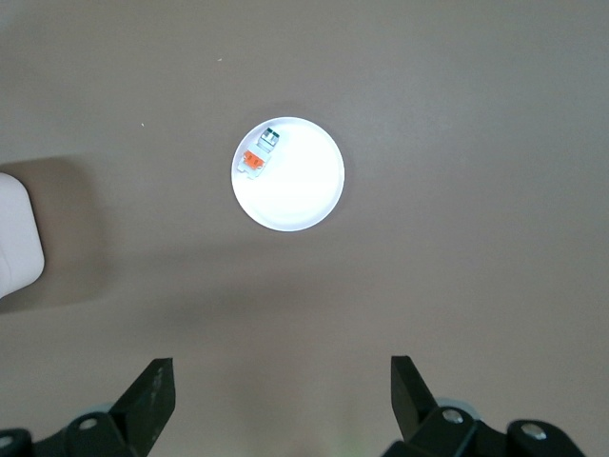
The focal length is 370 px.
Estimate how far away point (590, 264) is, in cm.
62.4
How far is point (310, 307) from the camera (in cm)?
64.8
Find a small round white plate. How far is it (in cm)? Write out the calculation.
Pixel: (297, 189)
Opposite edges: (287, 117), (287, 230)
Apparent size = 230 - 117 = 113 px
True size ≈ 18.4 cm
Distance from the camera = focal length · true size / apparent size = 370 · 18.4 / 113 = 60.2 cm
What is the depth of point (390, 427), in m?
0.675
